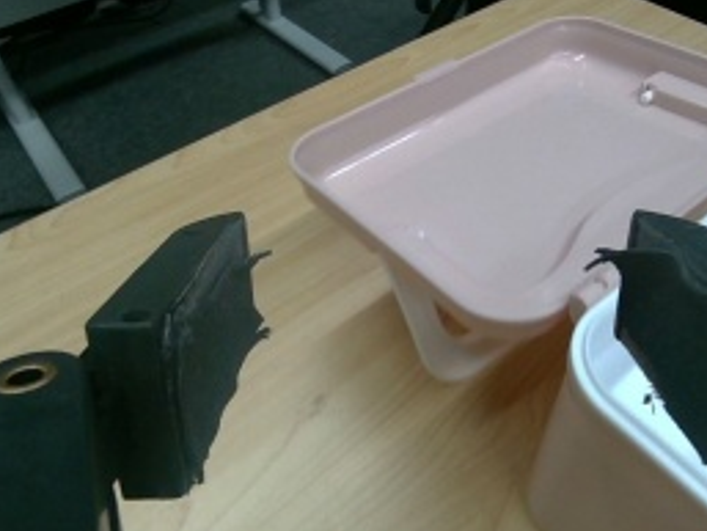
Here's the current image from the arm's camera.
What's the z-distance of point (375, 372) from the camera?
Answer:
about 12.9 in
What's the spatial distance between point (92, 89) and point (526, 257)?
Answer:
about 69.0 in
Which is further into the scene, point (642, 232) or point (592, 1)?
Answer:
point (592, 1)
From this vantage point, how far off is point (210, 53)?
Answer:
about 71.6 in
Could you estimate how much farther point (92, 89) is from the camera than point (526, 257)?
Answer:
about 58.2 in
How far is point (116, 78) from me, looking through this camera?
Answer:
about 69.6 in
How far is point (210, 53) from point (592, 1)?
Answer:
about 56.9 in
